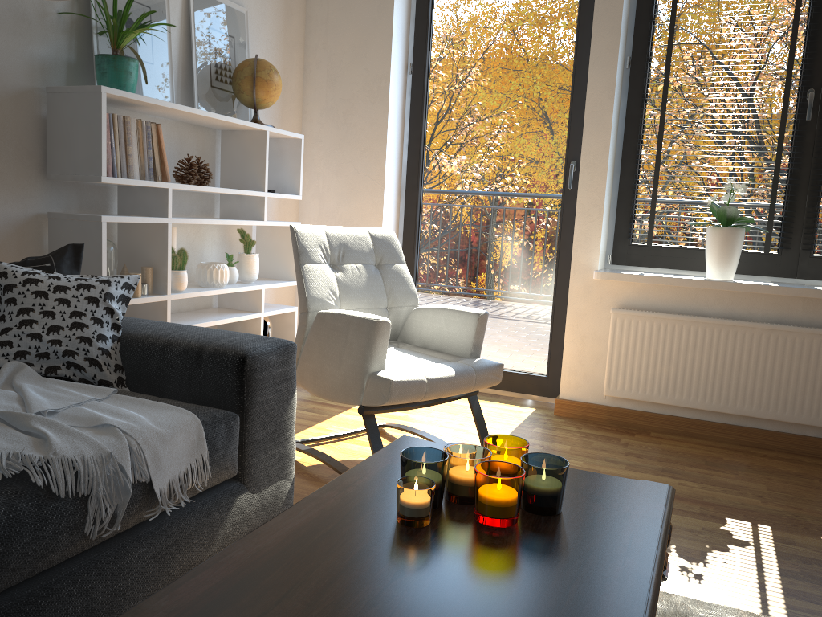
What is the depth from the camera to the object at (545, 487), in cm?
116.4
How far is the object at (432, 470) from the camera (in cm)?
115.9
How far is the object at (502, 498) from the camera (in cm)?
111.0
